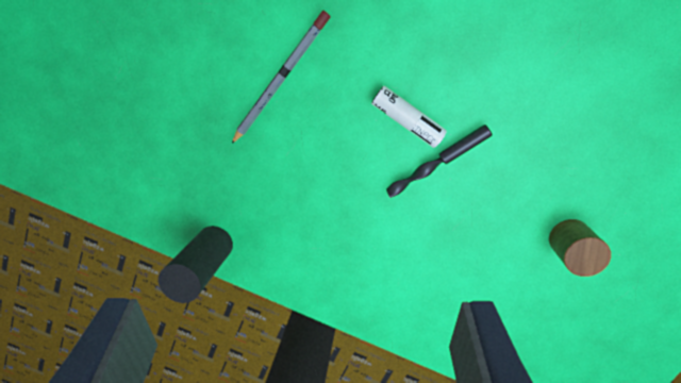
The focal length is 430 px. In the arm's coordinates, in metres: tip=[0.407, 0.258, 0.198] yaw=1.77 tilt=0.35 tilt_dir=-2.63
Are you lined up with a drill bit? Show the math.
Drill bit: at (443, 157)
Spot straight below the gripper: (364, 126)
Error right in the picture ≈ 0.069 m
Error up in the picture ≈ -0.023 m
Picture right, in the arm's axes = (cos(yaw), sin(yaw)) = (cos(1.77), sin(1.77)) = (-0.198, 0.980)
Picture up, in the arm's axes = (-sin(yaw), cos(yaw)) = (-0.980, -0.198)
Move = error right · picture right + error up · picture up = 0.069 · (-0.198, 0.980) + (-0.023) · (-0.980, -0.198) = (0.009, 0.072) m
Target = tip + move = (0.407, 0.258) + (0.009, 0.072) = (0.416, 0.330) m
Distance to move = √(0.009² + 0.072²) = 0.073 m
Lined up (within 0.02 m)? 0.073 ≥ 0.02, so no
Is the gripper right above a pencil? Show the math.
Pencil: at (282, 73)
Spot straight below the gripper: (364, 126)
Error right in the picture ≈ -0.070 m
Error up in the picture ≈ 0.044 m
Picture right, in the arm's axes = (cos(yaw), sin(yaw)) = (cos(1.77), sin(1.77)) = (-0.198, 0.980)
Picture up, in the arm's axes = (-sin(yaw), cos(yaw)) = (-0.980, -0.198)
Move = error right · picture right + error up · picture up = -0.070 · (-0.198, 0.980) + 0.044 · (-0.980, -0.198) = (-0.029, -0.077) m
Target = tip + move = (0.407, 0.258) + (-0.029, -0.077) = (0.378, 0.181) m
Distance to move = √((-0.029)² + (-0.077)²) = 0.082 m
Lined up (within 0.02 m)? 0.082 ≥ 0.02, so no
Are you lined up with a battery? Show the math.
Battery: at (409, 116)
Spot straight below the gripper: (364, 126)
Error right in the picture ≈ 0.037 m
Error up in the picture ≈ 0.012 m
Picture right, in the arm's axes = (cos(yaw), sin(yaw)) = (cos(1.77), sin(1.77)) = (-0.198, 0.980)
Picture up, in the arm's axes = (-sin(yaw), cos(yaw)) = (-0.980, -0.198)
Move = error right · picture right + error up · picture up = 0.037 · (-0.198, 0.980) + 0.012 · (-0.980, -0.198) = (-0.019, 0.034) m
Target = tip + move = (0.407, 0.258) + (-0.019, 0.034) = (0.388, 0.292) m
Distance to move = √((-0.019)² + 0.034²) = 0.039 m
Lined up (within 0.02 m)? 0.039 ≥ 0.02, so no
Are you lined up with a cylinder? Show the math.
Cylinder: at (195, 265)
Spot straight below the gripper: (364, 126)
Error right in the picture ≈ -0.135 m
Error up in the picture ≈ -0.108 m
Picture right, in the arm's axes = (cos(yaw), sin(yaw)) = (cos(1.77), sin(1.77)) = (-0.198, 0.980)
Picture up, in the arm's axes = (-sin(yaw), cos(yaw)) = (-0.980, -0.198)
Move = error right · picture right + error up · picture up = -0.135 · (-0.198, 0.980) + (-0.108) · (-0.980, -0.198) = (0.133, -0.111) m
Target = tip + move = (0.407, 0.258) + (0.133, -0.111) = (0.540, 0.147) m
Distance to move = √(0.133² + (-0.111)²) = 0.173 m
Lined up (within 0.02 m)? 0.173 ≥ 0.02, so no
